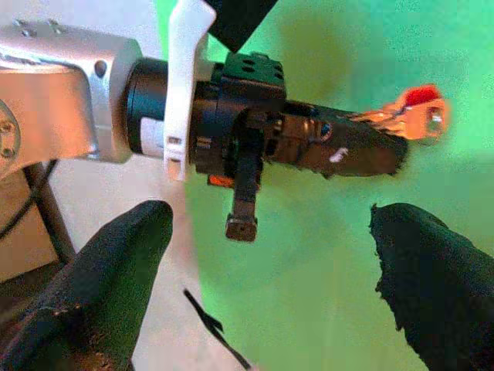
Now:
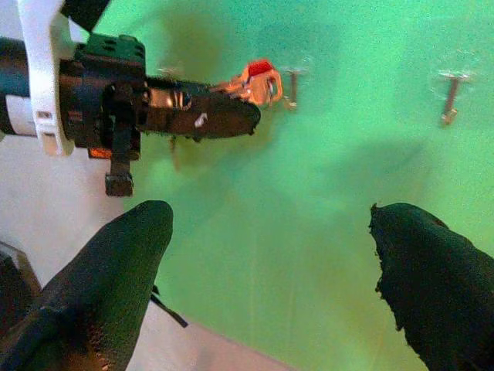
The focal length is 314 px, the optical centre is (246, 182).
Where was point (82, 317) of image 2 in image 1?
on the gripper
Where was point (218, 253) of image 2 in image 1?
[295, 302]
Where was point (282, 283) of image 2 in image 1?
[372, 347]
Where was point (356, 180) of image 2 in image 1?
[485, 241]
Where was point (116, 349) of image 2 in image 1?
on the gripper
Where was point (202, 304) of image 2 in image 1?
[273, 352]
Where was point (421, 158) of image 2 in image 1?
out of view
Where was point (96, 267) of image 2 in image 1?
on the gripper
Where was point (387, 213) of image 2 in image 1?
on the gripper
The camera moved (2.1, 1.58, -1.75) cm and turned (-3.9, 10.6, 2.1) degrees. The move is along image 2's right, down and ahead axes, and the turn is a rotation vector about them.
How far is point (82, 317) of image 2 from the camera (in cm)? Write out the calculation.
In image 1: it moves with the camera, so can't triangulate
Depth: about 5.6 cm
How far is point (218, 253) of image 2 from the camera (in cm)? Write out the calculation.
In image 1: (295, 302)
Lens distortion: small
Without the rotation = (295, 302) rotated by (3.9, -10.6, -2.1) degrees = (240, 276)
Shift in y = 276 - 253 = 23 px
Pixels from centre = 276 - 182 = 94 px
Depth = (focal length * move down - pixels from centre * move ahead) / shift = (314 * 1.58 - 94 * (-1.75)) / 23 = (496.12 - (-164.5)) / 23 = 660.62 / 23 = 28.7 cm
